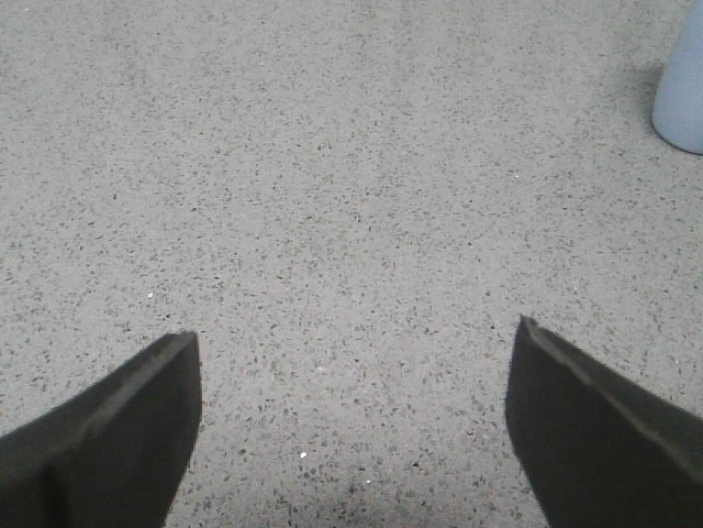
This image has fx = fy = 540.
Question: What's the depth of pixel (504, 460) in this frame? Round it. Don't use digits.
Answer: Nine inches.

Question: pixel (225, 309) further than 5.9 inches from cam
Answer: Yes.

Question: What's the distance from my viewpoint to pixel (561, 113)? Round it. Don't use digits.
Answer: Fifteen inches.

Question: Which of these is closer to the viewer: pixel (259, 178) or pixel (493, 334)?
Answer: Pixel (493, 334).

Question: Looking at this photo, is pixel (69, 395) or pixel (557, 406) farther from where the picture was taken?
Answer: Pixel (69, 395).

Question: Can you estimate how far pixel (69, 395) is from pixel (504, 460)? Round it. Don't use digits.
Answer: Eight inches.

